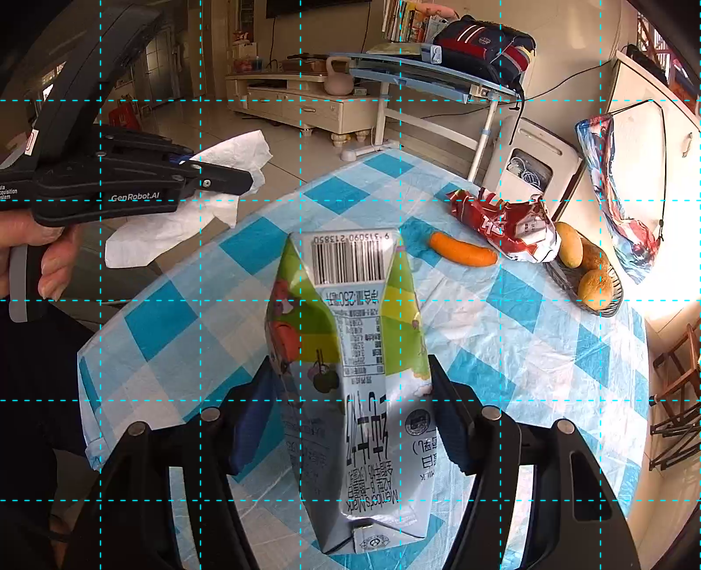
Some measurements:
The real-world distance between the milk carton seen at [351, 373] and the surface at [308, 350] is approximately 0.016 m.
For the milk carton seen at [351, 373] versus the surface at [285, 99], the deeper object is the surface at [285, 99].
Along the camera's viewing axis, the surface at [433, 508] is 0.115 m out.
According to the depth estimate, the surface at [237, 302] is 0.194 m from the camera.
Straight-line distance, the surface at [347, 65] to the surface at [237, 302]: 1.555 m.
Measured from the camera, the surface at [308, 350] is 0.089 m away.
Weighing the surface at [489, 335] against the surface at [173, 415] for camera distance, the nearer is the surface at [173, 415].
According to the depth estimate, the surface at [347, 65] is 1.086 m from the camera.
